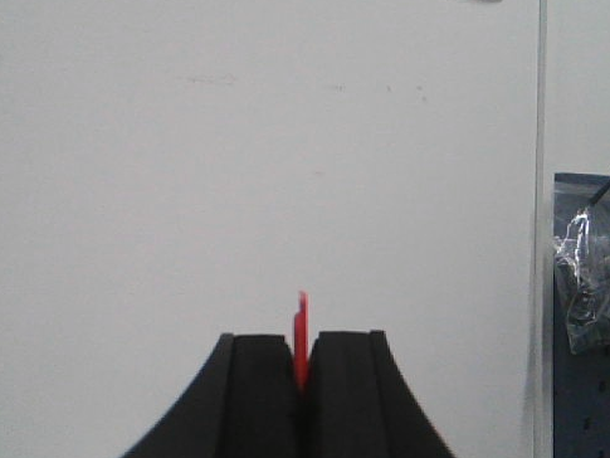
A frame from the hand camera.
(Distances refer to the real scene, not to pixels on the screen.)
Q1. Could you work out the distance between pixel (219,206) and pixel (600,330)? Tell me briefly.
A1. 60.3 centimetres or so.

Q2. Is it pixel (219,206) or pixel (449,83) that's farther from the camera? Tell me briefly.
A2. Pixel (449,83) is further.

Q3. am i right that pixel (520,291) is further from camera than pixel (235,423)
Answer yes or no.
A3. Yes

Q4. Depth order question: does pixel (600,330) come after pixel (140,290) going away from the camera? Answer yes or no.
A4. Yes

